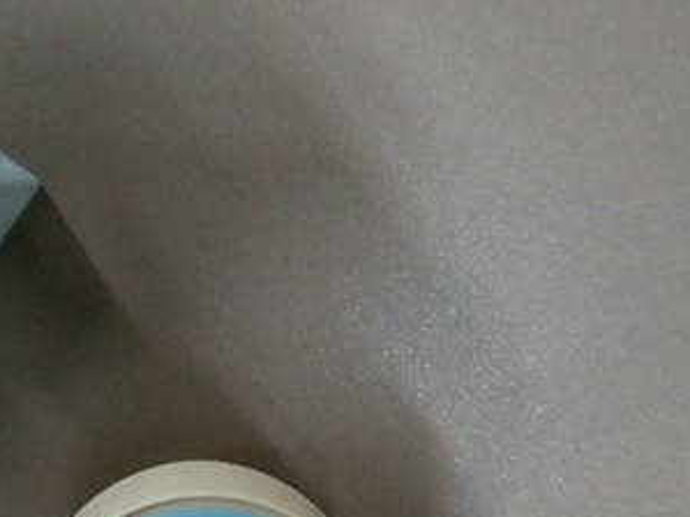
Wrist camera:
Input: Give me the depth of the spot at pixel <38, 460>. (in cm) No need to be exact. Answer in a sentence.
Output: The distance from the camera to the spot at pixel <38, 460> is 16 centimeters.
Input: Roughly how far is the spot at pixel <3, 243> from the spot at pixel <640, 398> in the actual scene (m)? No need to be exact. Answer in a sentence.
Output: The actual distance between the spot at pixel <3, 243> and the spot at pixel <640, 398> is close to 0.12 meters.
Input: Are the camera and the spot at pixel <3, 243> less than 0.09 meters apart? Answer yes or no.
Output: No.
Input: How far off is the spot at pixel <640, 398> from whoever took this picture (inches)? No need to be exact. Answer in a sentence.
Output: From the viewpoint of this photo, the spot at pixel <640, 398> is 7 inches away.
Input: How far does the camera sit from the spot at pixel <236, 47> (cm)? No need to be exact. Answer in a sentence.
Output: The range from the camera to the spot at pixel <236, 47> is 15 centimeters.
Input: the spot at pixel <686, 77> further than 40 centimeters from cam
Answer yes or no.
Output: No.
